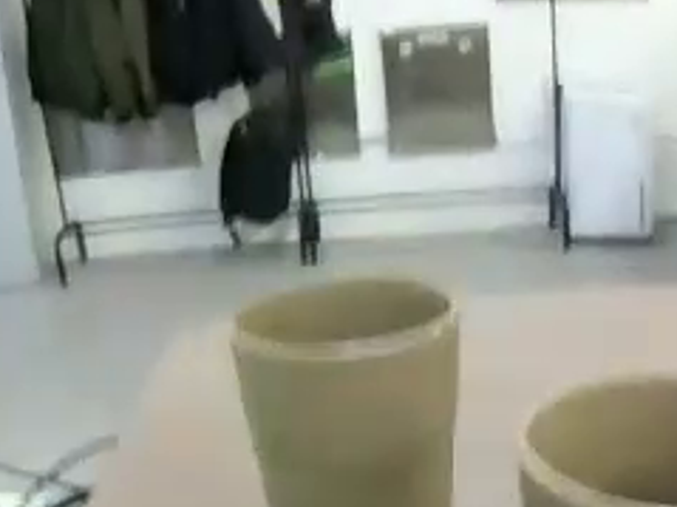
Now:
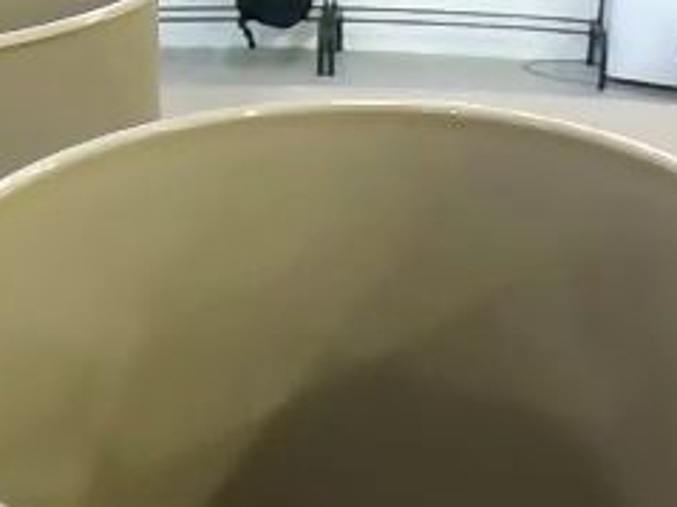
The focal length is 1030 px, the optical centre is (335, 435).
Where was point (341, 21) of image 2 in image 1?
[318, 212]
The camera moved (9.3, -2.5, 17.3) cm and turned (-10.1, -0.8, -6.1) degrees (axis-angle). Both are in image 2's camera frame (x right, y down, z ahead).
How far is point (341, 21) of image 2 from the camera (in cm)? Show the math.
Same point in image 1: (318, 212)
Lens distortion: too large to triangulate
Depth ~ 371.4 cm
